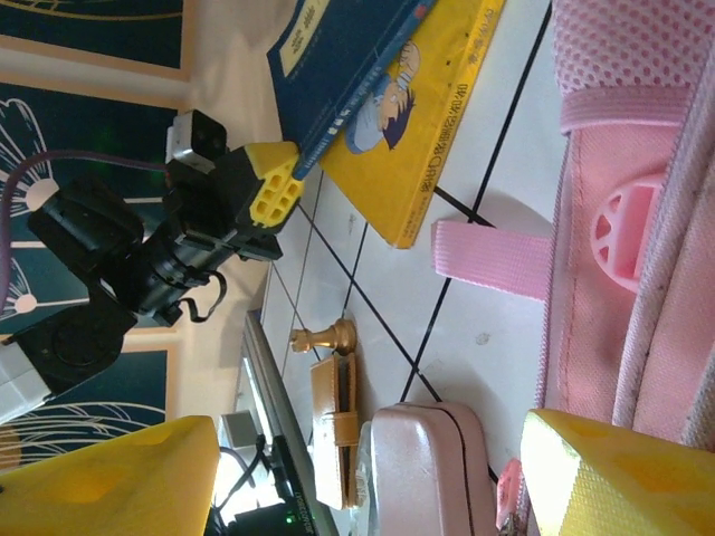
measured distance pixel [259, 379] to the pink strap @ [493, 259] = 47 centimeters
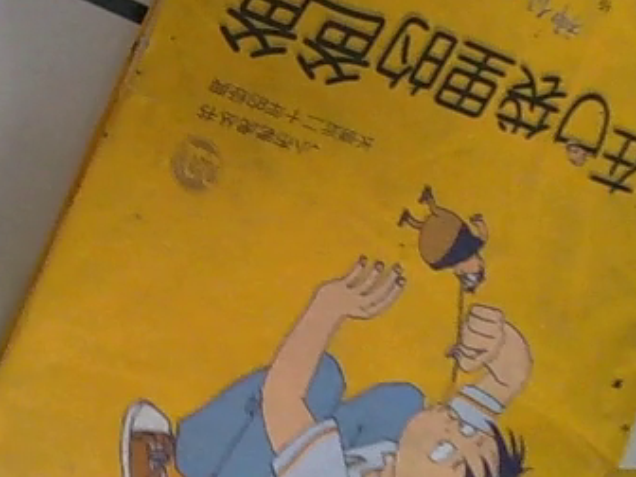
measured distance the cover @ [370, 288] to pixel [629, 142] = 7 centimeters
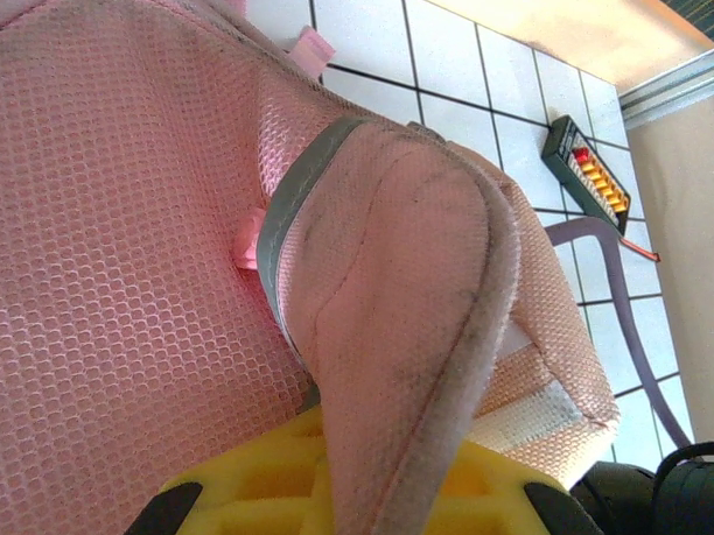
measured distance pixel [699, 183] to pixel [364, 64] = 53 centimeters
